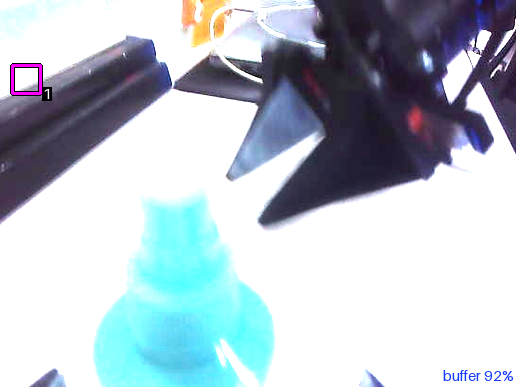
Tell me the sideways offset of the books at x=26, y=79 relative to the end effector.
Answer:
14.7cm left, approximately.
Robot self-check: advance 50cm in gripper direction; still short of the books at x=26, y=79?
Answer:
No.
